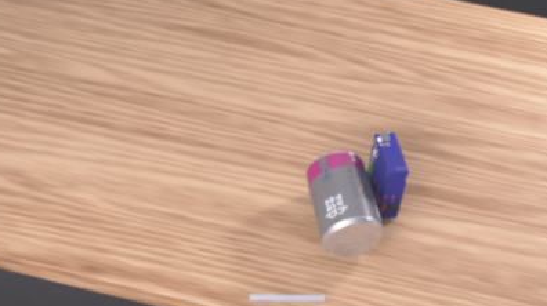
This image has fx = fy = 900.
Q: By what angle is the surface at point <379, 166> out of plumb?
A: 1°
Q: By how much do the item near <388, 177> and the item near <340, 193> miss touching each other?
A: 0.9 cm
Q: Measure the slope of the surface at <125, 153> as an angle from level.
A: 0°
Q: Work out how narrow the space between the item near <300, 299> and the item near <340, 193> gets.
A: 5.3 cm
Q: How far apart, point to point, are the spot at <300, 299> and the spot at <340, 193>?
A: 13.0 cm
